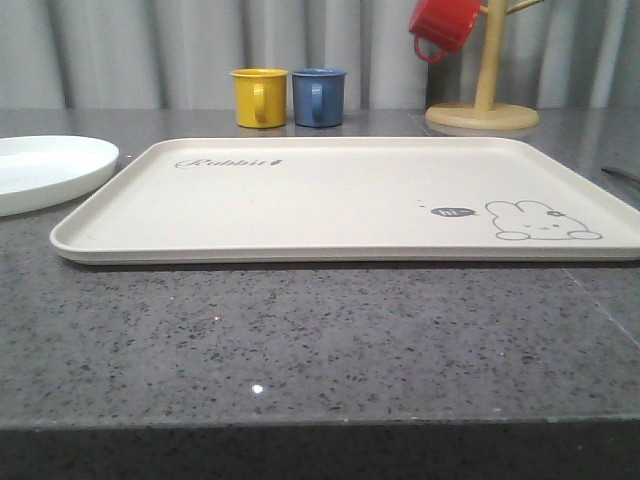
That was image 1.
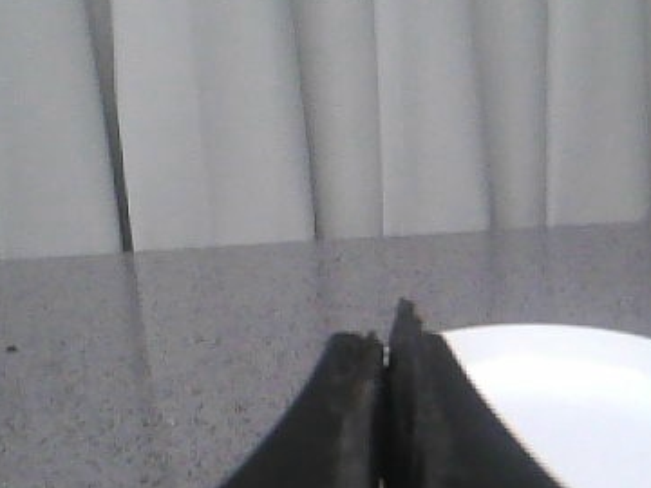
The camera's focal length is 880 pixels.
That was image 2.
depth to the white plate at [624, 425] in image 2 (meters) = 0.38
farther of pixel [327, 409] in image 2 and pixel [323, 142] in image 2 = pixel [323, 142] in image 2
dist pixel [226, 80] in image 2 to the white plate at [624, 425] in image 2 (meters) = 0.43
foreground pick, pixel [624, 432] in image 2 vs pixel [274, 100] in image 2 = pixel [624, 432] in image 2
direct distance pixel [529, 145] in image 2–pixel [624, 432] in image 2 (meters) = 0.38
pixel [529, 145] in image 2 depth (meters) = 0.72
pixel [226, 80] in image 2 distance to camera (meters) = 0.70
